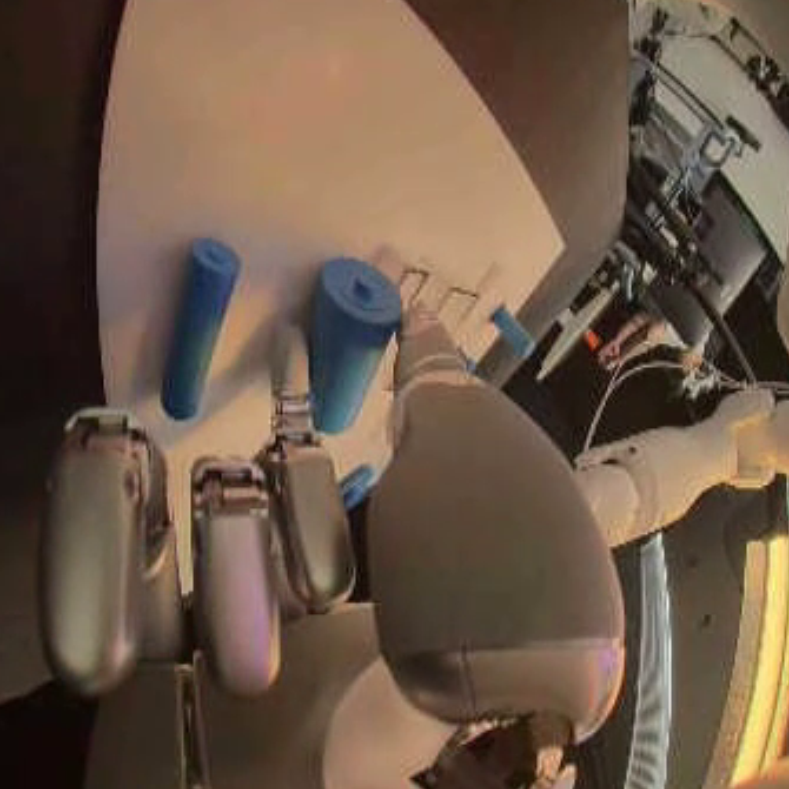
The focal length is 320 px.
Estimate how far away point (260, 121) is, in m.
0.066
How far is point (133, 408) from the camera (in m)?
0.100
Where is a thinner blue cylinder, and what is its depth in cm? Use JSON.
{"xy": [199, 323], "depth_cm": 8.0}
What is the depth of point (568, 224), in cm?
25.6
